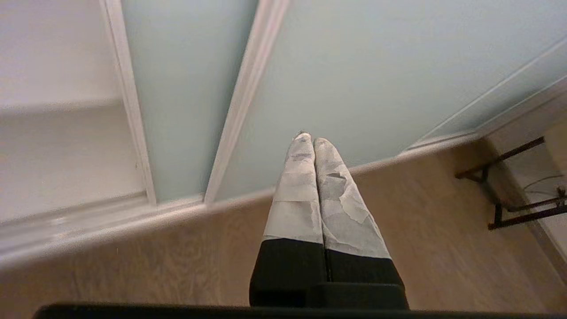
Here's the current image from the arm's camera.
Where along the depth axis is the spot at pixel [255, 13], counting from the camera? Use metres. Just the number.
0.359
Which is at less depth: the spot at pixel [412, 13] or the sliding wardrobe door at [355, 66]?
spot at pixel [412, 13]
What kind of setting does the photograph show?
The photograph shows an indoor room with a brown, wood-look floor.
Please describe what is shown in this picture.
A gripper with two black fingers wrapped in a pale covering at the tips is held closed in front of pale panels with white frames, above a brown floor.
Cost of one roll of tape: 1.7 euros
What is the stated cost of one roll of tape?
The stated cost of one roll of tape is 1.7 euros.
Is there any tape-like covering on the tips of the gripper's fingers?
Yes, there is.
